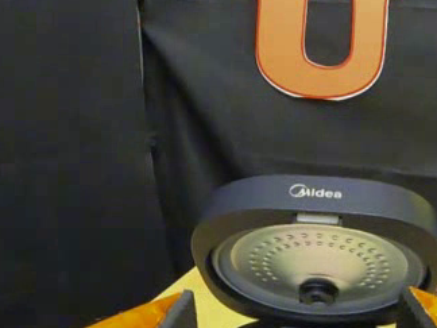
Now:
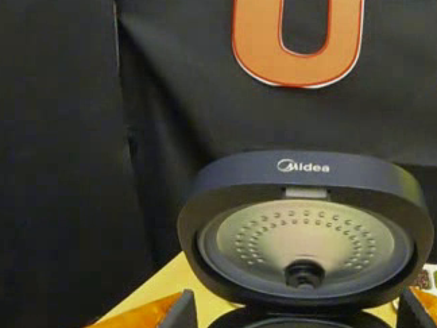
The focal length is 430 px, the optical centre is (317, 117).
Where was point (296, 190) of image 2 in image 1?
[308, 216]
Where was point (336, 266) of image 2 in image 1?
[349, 285]
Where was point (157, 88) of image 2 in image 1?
[180, 98]
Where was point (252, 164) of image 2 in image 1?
[267, 188]
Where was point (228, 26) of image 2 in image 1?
[251, 37]
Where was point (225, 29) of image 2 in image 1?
[249, 40]
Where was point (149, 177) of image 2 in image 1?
[171, 185]
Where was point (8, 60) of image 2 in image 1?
[31, 69]
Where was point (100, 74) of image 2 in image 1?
[123, 84]
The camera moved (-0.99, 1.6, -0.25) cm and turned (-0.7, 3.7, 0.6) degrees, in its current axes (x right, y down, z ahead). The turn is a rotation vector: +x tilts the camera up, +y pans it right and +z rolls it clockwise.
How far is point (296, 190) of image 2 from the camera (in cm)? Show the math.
In image 1: (308, 216)
Lens distortion: too large to triangulate
Depth by eye ≈ 29.6 cm
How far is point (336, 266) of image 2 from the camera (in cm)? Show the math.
In image 1: (349, 285)
Lens distortion: too large to triangulate
Depth by eye ≈ 39.2 cm
